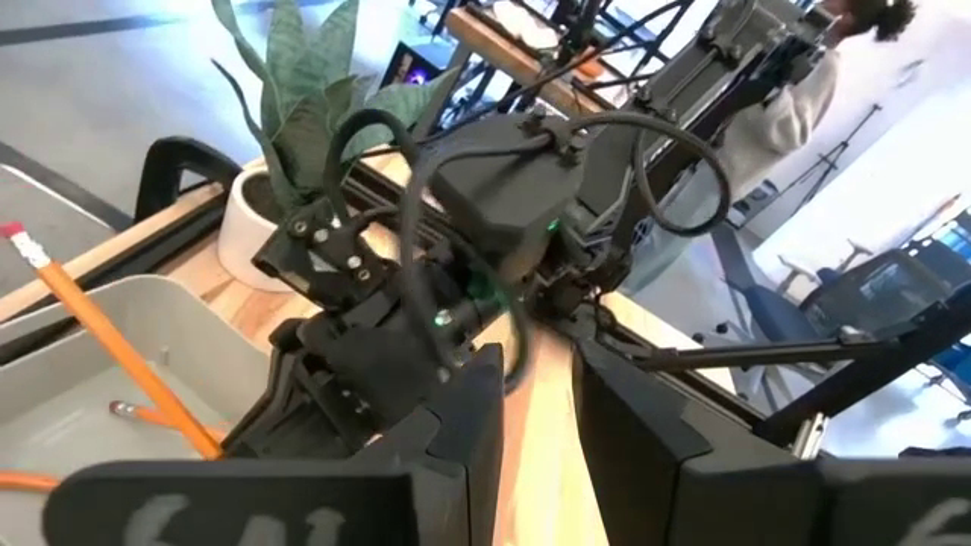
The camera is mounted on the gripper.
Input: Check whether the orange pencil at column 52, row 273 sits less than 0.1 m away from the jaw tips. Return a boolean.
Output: false
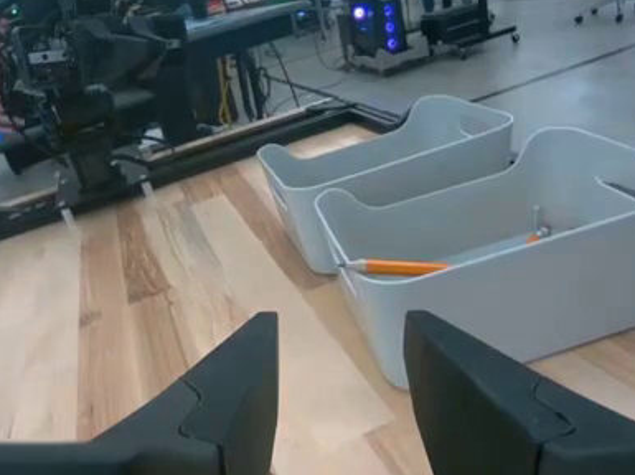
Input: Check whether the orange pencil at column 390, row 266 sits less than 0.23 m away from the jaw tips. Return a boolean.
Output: true
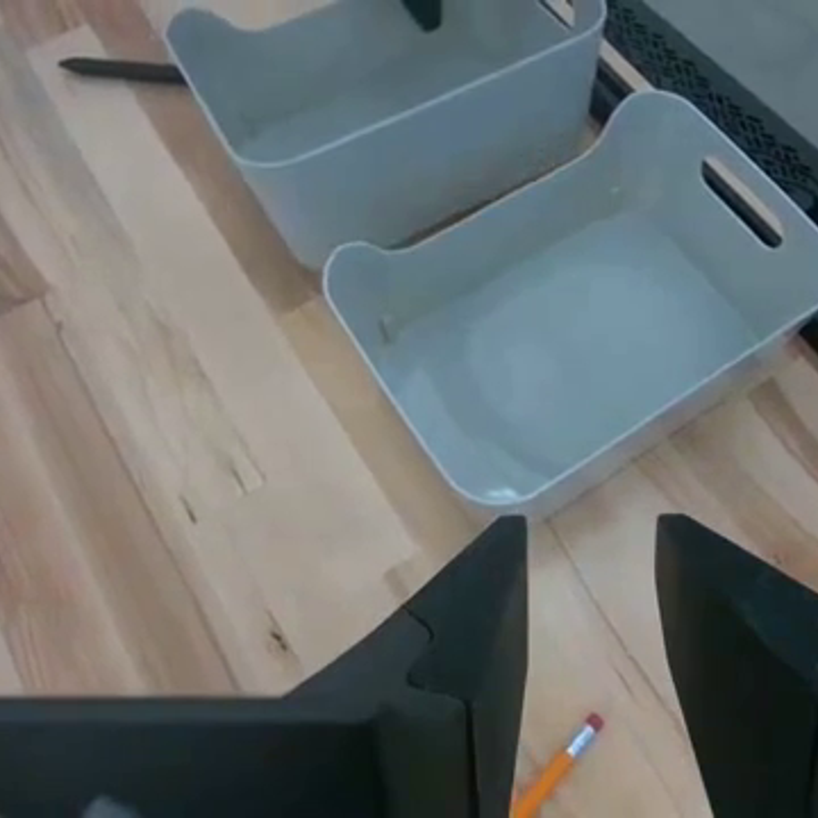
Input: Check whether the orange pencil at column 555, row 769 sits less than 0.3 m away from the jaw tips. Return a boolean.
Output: true
